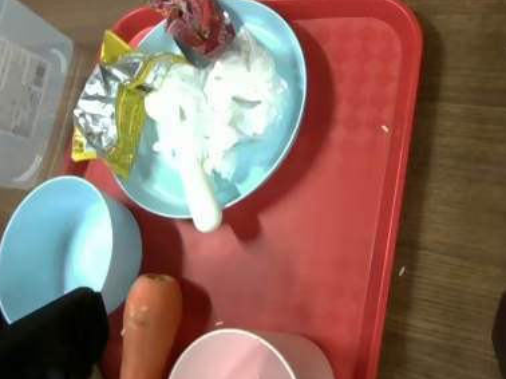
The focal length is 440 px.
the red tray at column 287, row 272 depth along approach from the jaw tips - 16.4 centimetres
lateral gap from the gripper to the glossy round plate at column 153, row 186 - Left by 11.8 centimetres
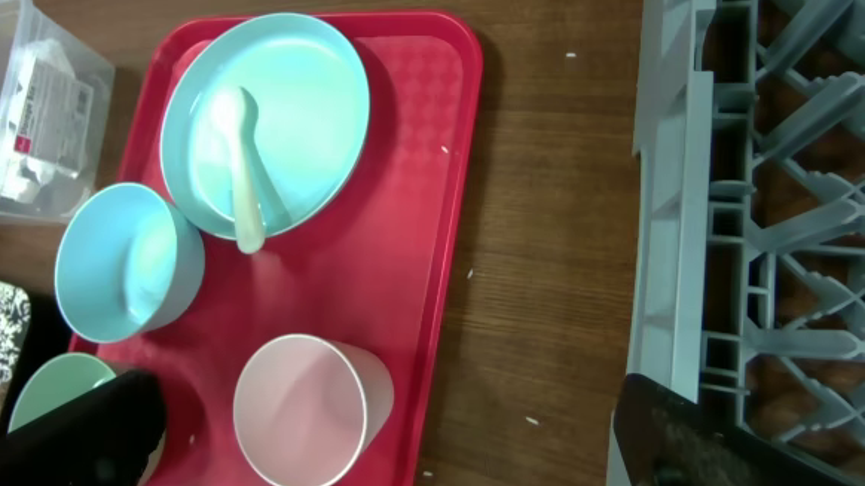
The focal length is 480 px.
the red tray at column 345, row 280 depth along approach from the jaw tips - 22.0 centimetres
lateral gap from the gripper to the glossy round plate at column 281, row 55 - Left by 8.8 centimetres
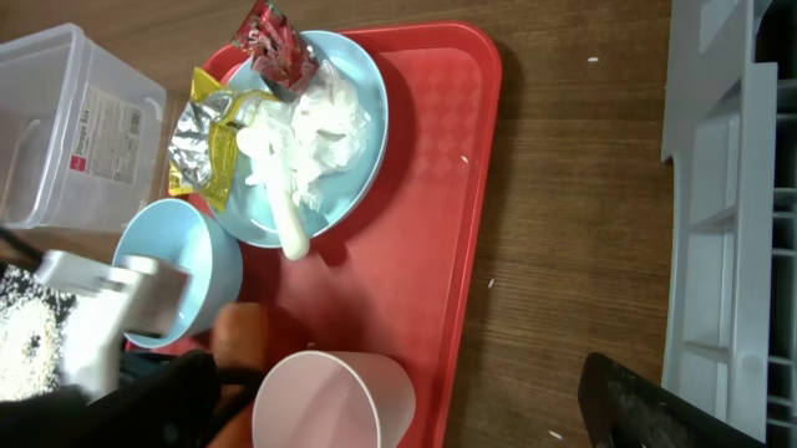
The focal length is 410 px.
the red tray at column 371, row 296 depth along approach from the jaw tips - 17.3 centimetres
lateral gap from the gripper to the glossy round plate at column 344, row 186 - Left by 4.1 centimetres
